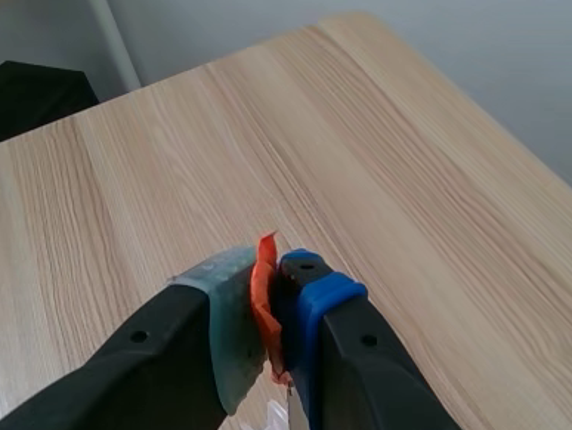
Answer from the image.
How far is pixel x=235, y=105 from where the picture was taken? No need to be exact.
=> 70cm.
How far is pixel x=421, y=83 from where the picture was taken? No need to be exact.
=> 67cm.
How far is pixel x=84, y=127 from where the picture was taken? No need to be exact.
=> 71cm.
How far is pixel x=325, y=243 from where the picture was taken? No need to be exact.
=> 54cm.
